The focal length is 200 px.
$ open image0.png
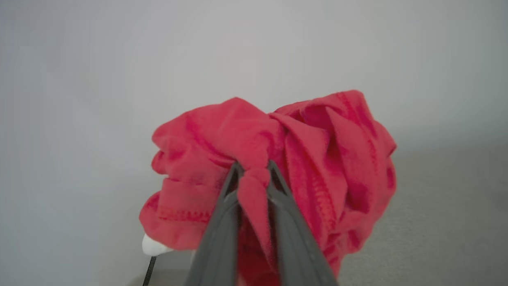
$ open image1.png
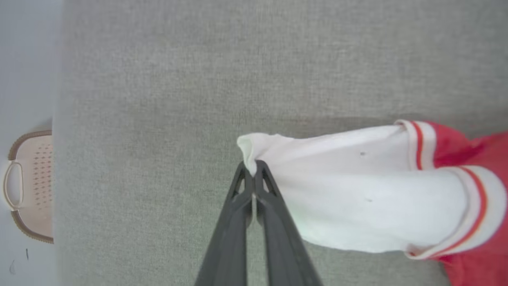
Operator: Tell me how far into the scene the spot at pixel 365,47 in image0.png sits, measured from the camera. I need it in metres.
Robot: Approximately 0.376 m
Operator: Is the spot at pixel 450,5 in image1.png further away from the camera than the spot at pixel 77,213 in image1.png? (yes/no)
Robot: No
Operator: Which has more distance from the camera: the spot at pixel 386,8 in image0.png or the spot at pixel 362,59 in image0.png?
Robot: The spot at pixel 362,59 in image0.png
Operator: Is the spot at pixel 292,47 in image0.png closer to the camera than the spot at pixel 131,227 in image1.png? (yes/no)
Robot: No
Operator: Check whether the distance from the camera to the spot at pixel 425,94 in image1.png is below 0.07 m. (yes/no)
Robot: No
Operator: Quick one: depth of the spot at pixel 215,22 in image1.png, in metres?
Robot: Approximately 0.166 m
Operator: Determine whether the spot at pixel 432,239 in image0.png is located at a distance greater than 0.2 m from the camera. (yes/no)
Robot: Yes
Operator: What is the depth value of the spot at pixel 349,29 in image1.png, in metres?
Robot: Approximately 0.158 m
